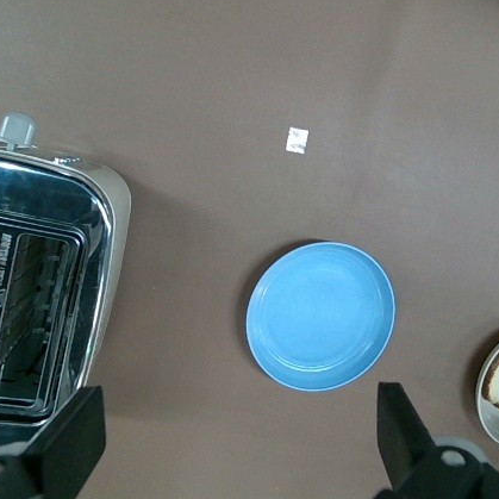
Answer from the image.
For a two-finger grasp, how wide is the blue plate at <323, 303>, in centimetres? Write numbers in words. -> Twenty centimetres
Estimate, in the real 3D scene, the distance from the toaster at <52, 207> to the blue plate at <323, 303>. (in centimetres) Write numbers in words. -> Thirty-six centimetres
